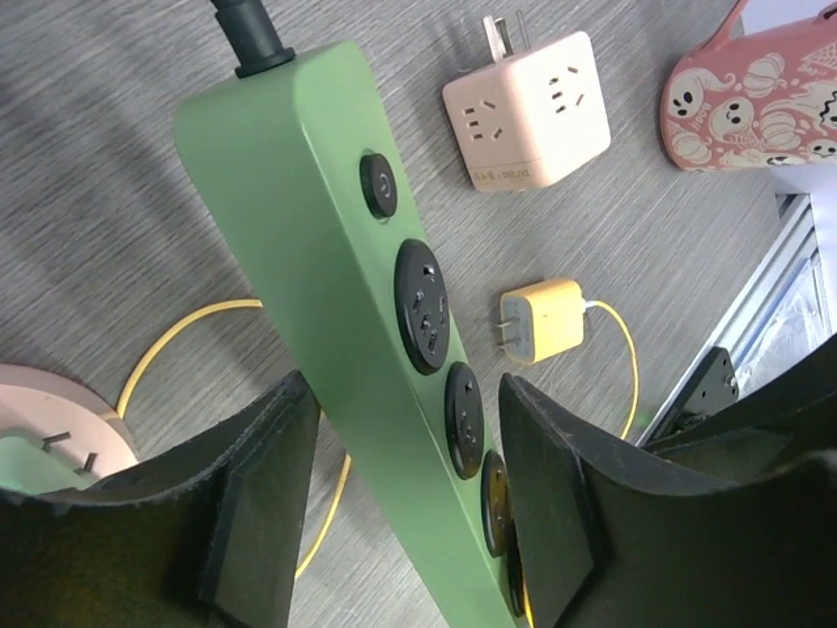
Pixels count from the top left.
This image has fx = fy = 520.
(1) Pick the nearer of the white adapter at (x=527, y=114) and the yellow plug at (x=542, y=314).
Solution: The white adapter.
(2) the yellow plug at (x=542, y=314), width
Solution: Roughly 0.052 meters.
